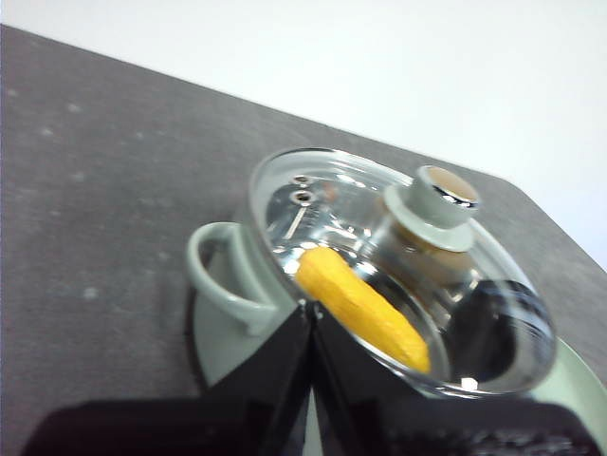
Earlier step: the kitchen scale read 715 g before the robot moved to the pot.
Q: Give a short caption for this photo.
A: Pale green pot with a tilted lid and a yellow item
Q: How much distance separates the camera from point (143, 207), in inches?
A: About 17.2 inches.
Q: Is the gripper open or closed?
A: It looks closed
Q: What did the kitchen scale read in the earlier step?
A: 715 g
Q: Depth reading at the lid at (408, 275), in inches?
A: About 15.2 inches.
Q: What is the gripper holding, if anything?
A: Nothing that can be seen
